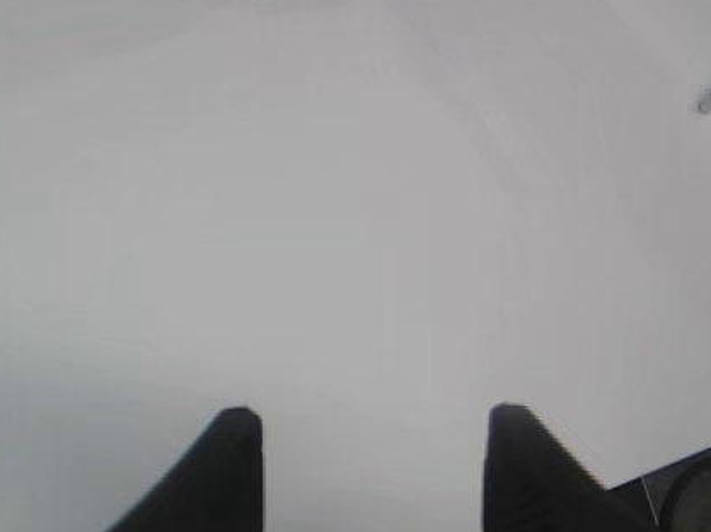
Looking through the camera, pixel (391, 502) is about 13 inches away.
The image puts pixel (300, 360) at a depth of 13 inches.
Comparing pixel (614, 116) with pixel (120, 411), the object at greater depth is pixel (614, 116).
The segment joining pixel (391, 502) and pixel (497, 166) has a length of 6 inches.
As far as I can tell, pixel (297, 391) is 13 inches from the camera.
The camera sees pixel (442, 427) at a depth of 13 inches.
